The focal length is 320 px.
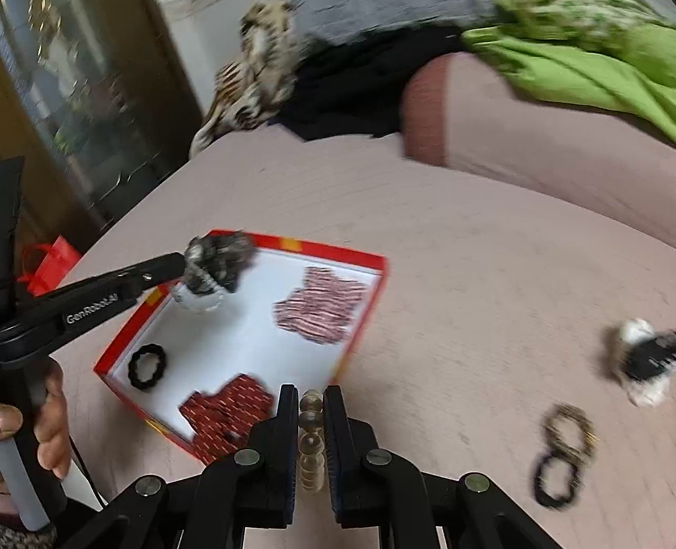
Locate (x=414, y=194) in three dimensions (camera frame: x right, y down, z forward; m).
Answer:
(0.121, -0.127, 0.485)

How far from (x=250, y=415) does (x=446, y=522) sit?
0.206 metres

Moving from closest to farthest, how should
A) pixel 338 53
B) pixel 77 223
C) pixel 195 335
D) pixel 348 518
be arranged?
1. pixel 348 518
2. pixel 195 335
3. pixel 338 53
4. pixel 77 223

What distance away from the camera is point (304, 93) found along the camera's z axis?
2.238ft

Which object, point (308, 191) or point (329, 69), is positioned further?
point (329, 69)

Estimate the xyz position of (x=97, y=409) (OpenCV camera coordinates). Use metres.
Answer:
(-0.287, 0.156, 0.277)

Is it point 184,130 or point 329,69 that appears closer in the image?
point 329,69

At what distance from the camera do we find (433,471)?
0.212m

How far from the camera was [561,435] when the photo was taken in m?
0.209

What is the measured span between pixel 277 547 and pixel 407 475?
0.204 meters

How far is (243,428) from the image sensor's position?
226mm

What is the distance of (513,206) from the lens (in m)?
0.440

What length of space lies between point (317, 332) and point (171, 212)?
18.21 inches

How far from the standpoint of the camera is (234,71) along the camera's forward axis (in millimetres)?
686

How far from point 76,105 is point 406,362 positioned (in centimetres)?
114.0

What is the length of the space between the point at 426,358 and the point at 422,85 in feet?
1.683

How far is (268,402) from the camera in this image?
25.0 cm

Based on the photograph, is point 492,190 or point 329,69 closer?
point 492,190

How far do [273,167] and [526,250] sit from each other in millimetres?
478

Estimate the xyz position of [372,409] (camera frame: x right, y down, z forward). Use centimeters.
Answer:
(3.2, 11.6, 25.9)

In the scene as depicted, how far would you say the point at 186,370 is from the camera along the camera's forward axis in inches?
11.75

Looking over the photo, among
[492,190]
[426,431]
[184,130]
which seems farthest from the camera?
[184,130]

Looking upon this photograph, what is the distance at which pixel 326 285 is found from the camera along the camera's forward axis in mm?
322
